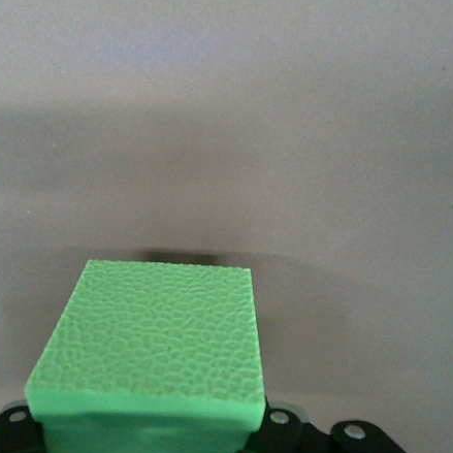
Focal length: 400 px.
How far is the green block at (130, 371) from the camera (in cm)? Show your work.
True size ≈ 5.9 cm
Edges: (33, 371), (261, 372)
Apparent size = √((261 − 33)² + (372 − 371)²) = 228 px
Depth = focal length × true size / apparent size = 400 × 5.9 / 228 = 10.4 cm
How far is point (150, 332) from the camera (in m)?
0.116
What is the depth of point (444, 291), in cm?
17.2
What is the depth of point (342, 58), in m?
0.133
